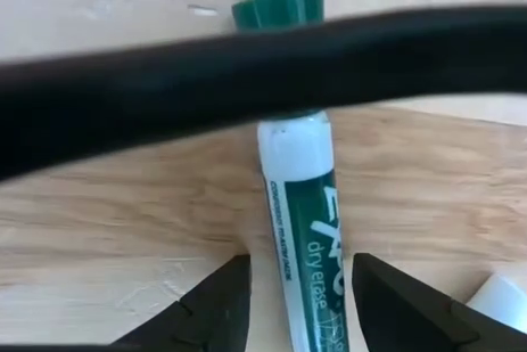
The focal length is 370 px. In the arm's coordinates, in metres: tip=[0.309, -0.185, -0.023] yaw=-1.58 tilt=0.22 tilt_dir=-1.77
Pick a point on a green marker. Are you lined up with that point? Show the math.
Green marker: at (305, 286)
Going straight down, the gripper lands at: (305, 272)
Offset right in the picture ≈ -0.005 m
Offset up in the picture ≈ 0.007 m (measured parallel to the ground, though from here the point appears below the landing spot)
Picture right, in the arm's axes = (cos(yaw), sin(yaw)) = (cos(-1.58), sin(-1.58)) = (-0.009, -1.000)
Picture up, in the arm's axes = (-sin(yaw), cos(yaw)) = (1.000, -0.009)
Move = offset right × picture right + offset up × picture up = -0.005 × (-0.009, -1.000) + 0.007 × (1.000, -0.009) = (0.007, 0.005) m
Target = tip + move = (0.309, -0.185) + (0.007, 0.005) = (0.316, -0.180) m
Length of the move = √(0.007² + 0.005²) = 0.009 m
Lined up (within 0.02 m)? 0.009 < 0.02, so yes
